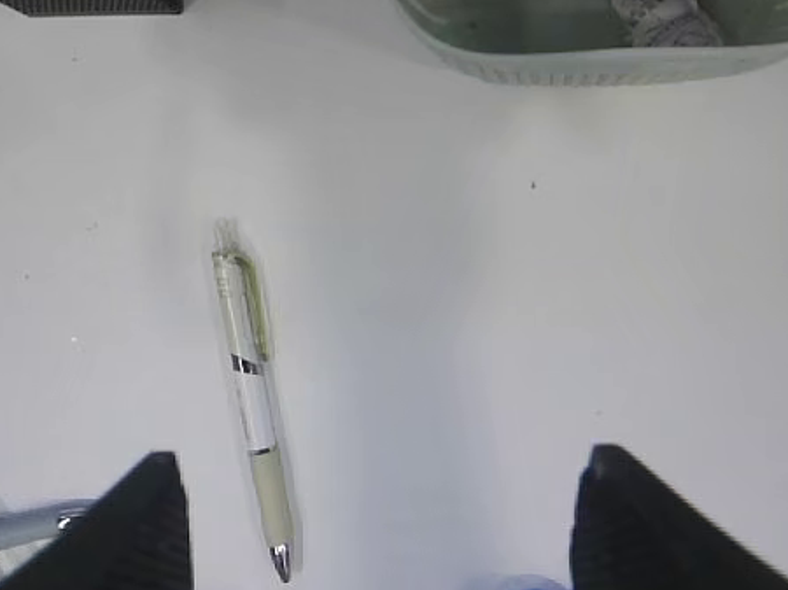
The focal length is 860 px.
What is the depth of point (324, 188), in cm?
35.3
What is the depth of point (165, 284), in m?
0.366
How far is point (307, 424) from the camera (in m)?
0.357
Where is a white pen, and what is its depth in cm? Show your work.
Pixel: (237, 282)
Endpoints: (227, 223), (290, 578)
Size in pixels = √((290 - 227)² + (578 - 223)²) = 361 px
Actual size ≈ 14.9 cm
Distance from the camera = focal length × actual size / size in pixels = 860 × 14.9 / 361 = 35.5 cm
